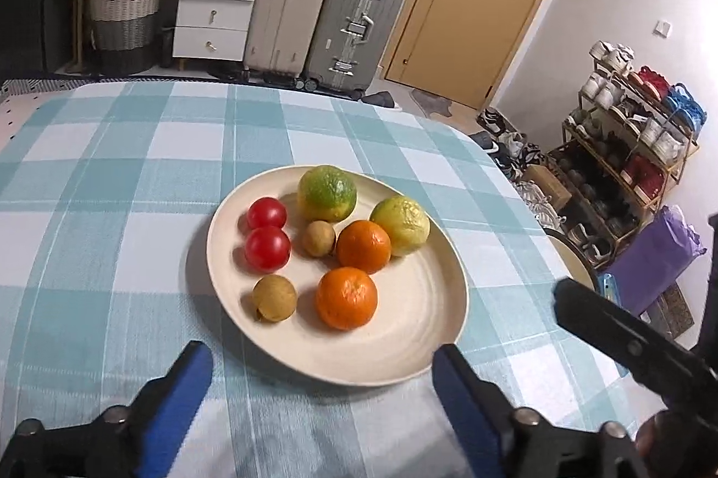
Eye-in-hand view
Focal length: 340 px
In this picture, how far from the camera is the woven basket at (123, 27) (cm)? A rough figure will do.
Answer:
121
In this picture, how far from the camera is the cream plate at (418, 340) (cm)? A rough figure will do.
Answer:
26
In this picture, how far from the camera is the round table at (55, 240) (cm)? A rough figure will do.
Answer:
23
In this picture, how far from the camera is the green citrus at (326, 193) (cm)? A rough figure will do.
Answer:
28
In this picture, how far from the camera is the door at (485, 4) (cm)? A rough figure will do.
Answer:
178
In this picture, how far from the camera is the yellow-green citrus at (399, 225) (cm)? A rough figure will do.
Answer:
28
